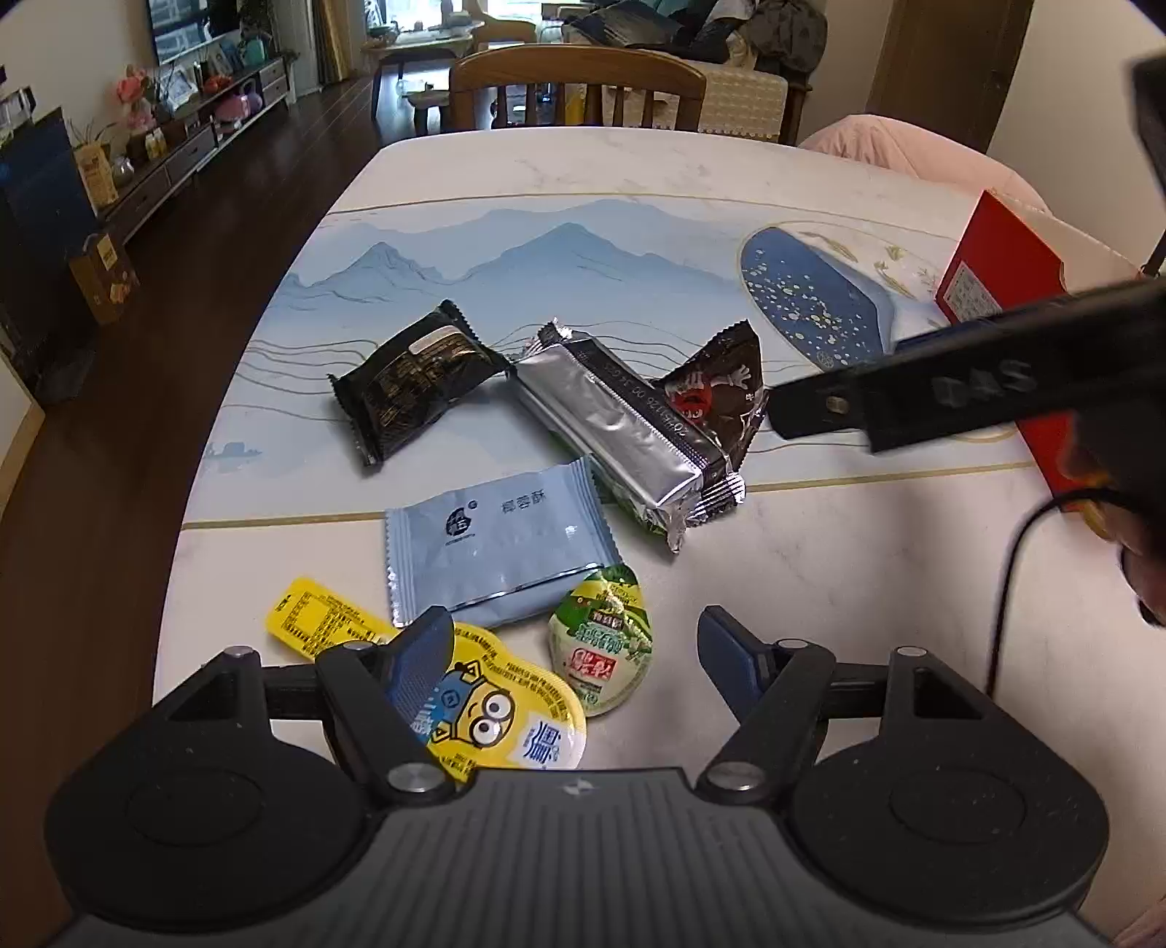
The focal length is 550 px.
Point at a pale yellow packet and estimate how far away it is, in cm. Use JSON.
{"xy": [495, 709], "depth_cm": 16.6}
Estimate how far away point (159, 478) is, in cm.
108.4
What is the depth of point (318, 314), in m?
0.295
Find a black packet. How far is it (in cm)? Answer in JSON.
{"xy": [435, 360], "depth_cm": 22.9}
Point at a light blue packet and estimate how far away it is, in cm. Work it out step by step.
Position in the image: (500, 551)
Edges: (388, 580), (607, 525)
Apparent span = sqrt((607 - 388)**2 + (580 - 525)**2) = 226 px
Actual span ~ 8.5 cm
Distance from the camera = focal length * actual span / apparent span = 550 * 8.5 / 226 = 20.7 cm
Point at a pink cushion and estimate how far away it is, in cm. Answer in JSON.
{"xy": [872, 139], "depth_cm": 66.7}
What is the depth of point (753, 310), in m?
0.315
